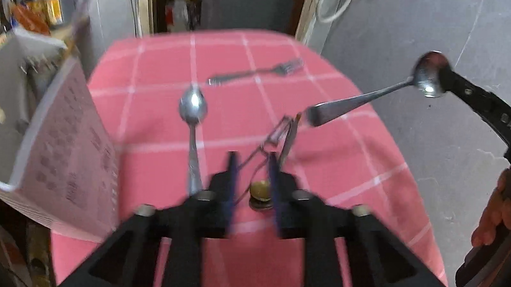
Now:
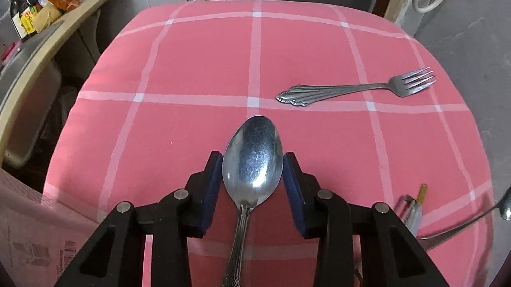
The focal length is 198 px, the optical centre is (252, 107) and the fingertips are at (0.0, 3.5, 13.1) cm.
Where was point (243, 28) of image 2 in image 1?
[185, 51]
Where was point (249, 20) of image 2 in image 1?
[188, 47]
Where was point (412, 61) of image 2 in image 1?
[292, 57]
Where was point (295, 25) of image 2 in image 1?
[214, 47]
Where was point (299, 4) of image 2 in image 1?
[219, 32]
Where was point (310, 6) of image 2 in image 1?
[225, 33]
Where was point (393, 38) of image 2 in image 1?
[279, 45]
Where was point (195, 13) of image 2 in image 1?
[155, 44]
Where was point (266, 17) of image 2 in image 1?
[198, 44]
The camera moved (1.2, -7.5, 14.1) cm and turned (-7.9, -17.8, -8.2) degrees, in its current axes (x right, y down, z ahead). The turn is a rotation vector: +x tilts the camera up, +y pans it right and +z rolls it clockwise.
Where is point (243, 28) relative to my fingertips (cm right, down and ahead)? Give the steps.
Same point in image 1: (185, 51)
Lens distortion: too large to triangulate
Depth by eye ≈ 19.0 cm
Right of the camera ≈ -1.0 cm
Down from the camera ≈ -8.0 cm
Offset = (right, down, depth) − fingertips = (-1.0, -8.0, 19.0) − (0.0, 3.5, 13.1) = (-1.0, -11.5, 5.9) cm
If I closed now, would that point be between the fingertips? no
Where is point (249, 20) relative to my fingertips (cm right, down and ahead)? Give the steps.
Same point in image 1: (188, 47)
Lens distortion: too large to triangulate
Depth by eye ≈ 19.5 cm
Right of the camera ≈ -0.4 cm
Down from the camera ≈ -9.2 cm
Offset = (right, down, depth) − fingertips = (-0.4, -9.2, 19.5) − (0.0, 3.5, 13.1) = (-0.4, -12.7, 6.4) cm
If I closed now, would that point be between the fingertips? no
